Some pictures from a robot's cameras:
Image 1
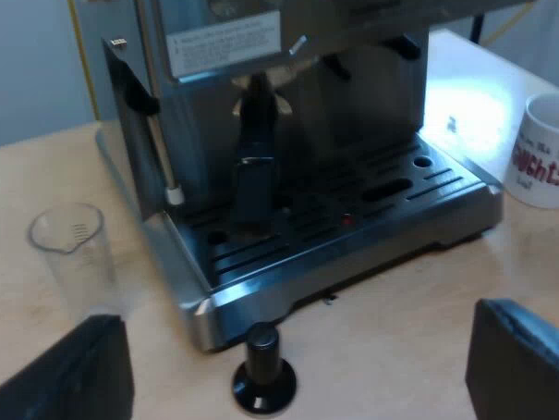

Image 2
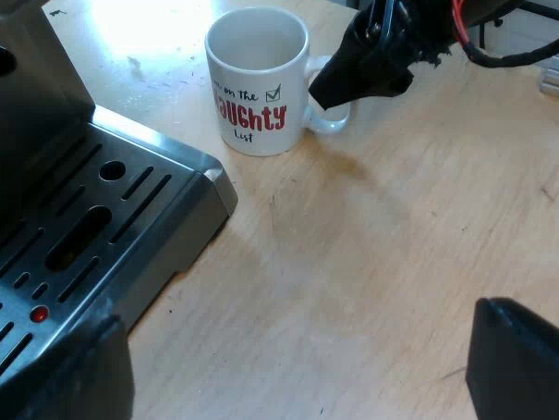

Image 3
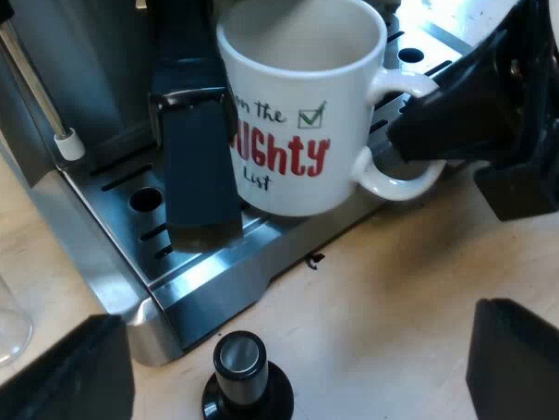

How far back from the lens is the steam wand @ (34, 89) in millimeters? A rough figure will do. 287 millimetres
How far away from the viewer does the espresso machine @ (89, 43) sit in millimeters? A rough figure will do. 312 millimetres
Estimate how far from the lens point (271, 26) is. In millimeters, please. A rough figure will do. 302 millimetres
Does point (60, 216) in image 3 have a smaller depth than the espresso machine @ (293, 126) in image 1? yes
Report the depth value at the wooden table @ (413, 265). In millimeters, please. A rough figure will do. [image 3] 367 millimetres
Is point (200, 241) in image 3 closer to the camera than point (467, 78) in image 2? yes
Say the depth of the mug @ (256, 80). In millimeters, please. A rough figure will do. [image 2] 416 millimetres
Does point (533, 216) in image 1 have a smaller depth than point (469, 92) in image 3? no
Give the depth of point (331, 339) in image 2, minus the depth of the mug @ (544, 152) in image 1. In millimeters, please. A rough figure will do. -159 millimetres
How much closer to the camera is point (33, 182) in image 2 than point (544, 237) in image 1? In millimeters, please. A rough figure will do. 151 millimetres
